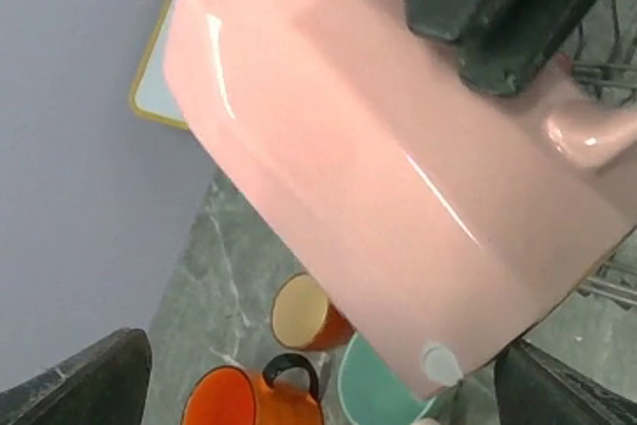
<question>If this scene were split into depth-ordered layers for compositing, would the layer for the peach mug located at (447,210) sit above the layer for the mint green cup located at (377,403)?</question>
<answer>Yes.</answer>
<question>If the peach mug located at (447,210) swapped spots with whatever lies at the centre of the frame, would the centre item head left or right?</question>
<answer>Right.</answer>
